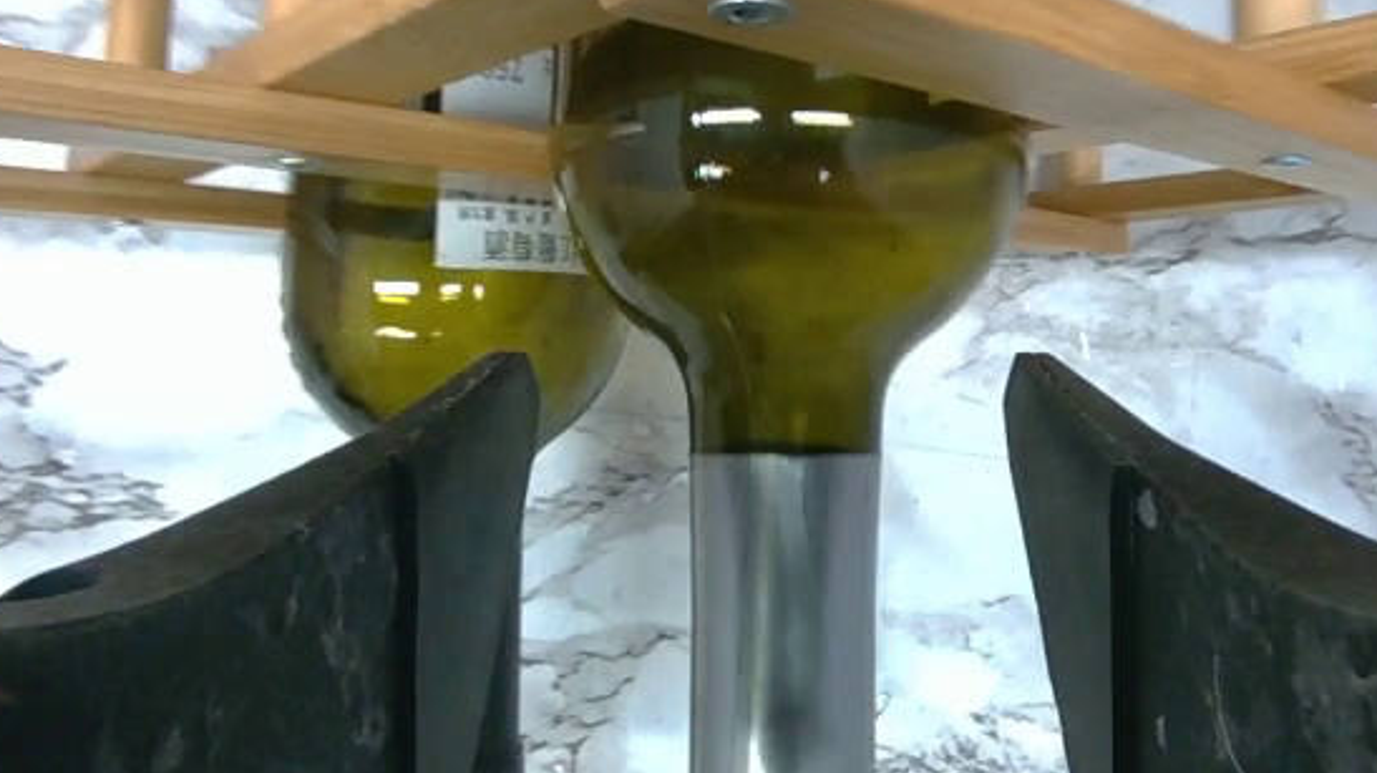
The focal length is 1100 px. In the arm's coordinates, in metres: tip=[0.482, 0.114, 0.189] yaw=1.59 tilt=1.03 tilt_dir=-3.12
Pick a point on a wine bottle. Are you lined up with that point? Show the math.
Wine bottle: at (789, 195)
Where the gripper would land if lowered straight down: (777, 378)
Gap right in the image ≈ 0.002 m
Gap up in the image ≈ 0.024 m
Image right, in the arm's axes = (cos(yaw), sin(yaw)) = (cos(1.59), sin(1.59)) = (-0.019, 1.000)
Image up, in the arm's axes = (-sin(yaw), cos(yaw)) = (-1.000, -0.019)
Move = gap right × image right + gap up × image up = 0.002 × (-0.019, 1.000) + 0.024 × (-1.000, -0.019) = (-0.024, 0.002) m
New position = tip + move = (0.482, 0.114) + (-0.024, 0.002) = (0.458, 0.116) m
Length of the move = √((-0.024)² + 0.002²) = 0.024 m
Lined up (within 0.02 m)? 0.024 ≥ 0.02, so no
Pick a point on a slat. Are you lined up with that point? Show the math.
Slat: at (937, 16)
Where the gripper would land if lowered straight down: (777, 378)
Gap right in the image ≈ 0.018 m
Gap up in the image ≈ 0.031 m
Image right, in the arm's axes = (cos(yaw), sin(yaw)) = (cos(1.59), sin(1.59)) = (-0.019, 1.000)
Image up, in the arm's axes = (-sin(yaw), cos(yaw)) = (-1.000, -0.019)
Move = gap right × image right + gap up × image up = 0.018 × (-0.019, 1.000) + 0.031 × (-1.000, -0.019) = (-0.031, 0.017) m
New position = tip + move = (0.482, 0.114) + (-0.031, 0.017) = (0.451, 0.131) m
Length of the move = √((-0.031)² + 0.017²) = 0.035 m
Lined up (within 0.02 m)? 0.035 ≥ 0.02, so no
